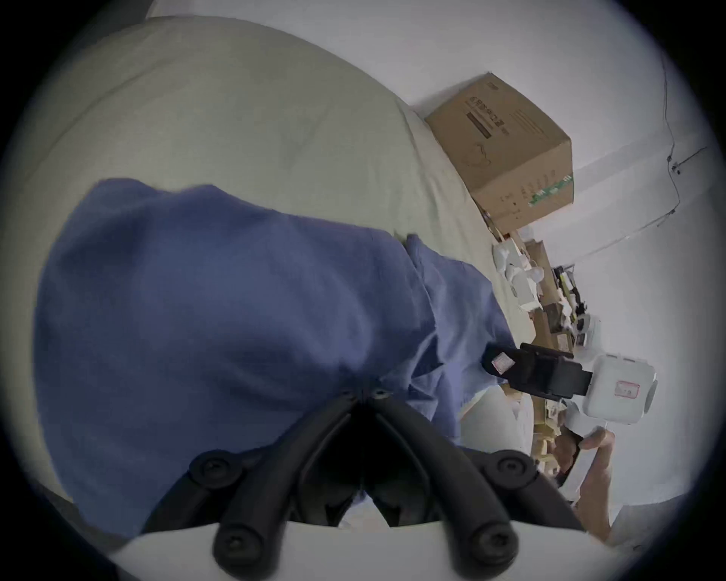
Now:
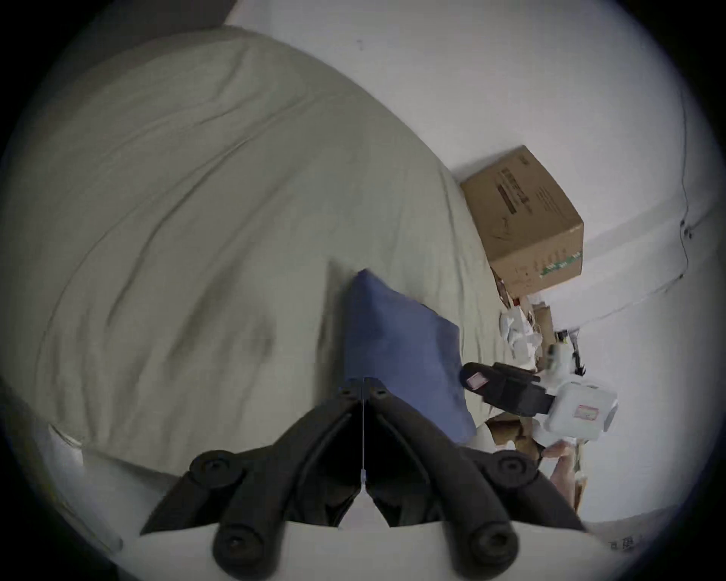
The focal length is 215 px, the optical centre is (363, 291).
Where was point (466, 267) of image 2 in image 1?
[439, 187]
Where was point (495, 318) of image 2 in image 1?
[487, 250]
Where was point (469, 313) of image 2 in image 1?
[452, 238]
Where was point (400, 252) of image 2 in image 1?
[320, 148]
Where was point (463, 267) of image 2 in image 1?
[435, 185]
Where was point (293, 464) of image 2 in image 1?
on the gripper
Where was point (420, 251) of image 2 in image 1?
[360, 153]
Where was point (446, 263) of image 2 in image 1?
[407, 175]
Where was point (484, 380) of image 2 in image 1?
moved
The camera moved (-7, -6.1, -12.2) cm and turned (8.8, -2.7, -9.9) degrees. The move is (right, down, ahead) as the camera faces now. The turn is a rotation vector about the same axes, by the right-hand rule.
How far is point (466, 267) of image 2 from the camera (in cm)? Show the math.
Same point in image 1: (439, 187)
Lens distortion: too large to triangulate
Depth: about 55.1 cm
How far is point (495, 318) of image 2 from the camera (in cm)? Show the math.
Same point in image 1: (487, 250)
Lens distortion: too large to triangulate
Depth: about 64.8 cm
